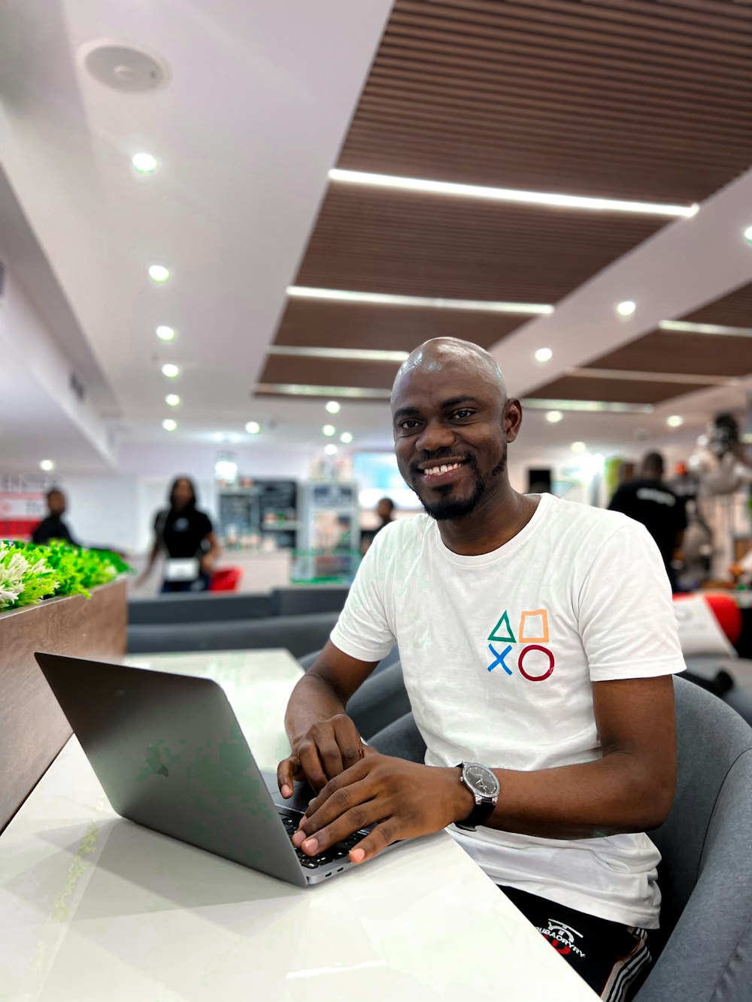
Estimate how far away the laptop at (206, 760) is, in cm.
80.6
